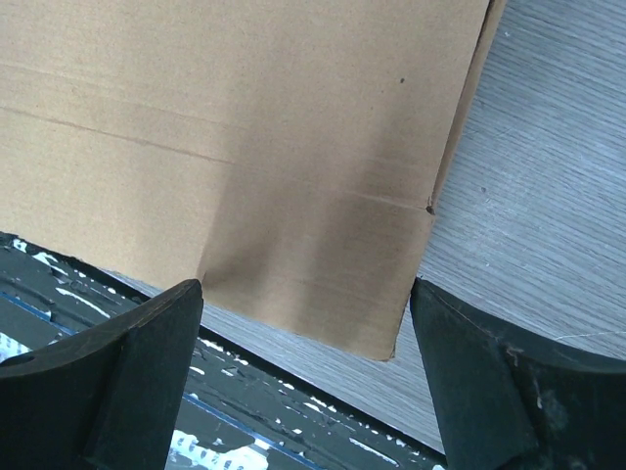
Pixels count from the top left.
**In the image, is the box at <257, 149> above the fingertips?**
yes

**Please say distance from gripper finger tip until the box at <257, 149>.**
54 millimeters

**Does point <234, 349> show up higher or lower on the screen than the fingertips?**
lower

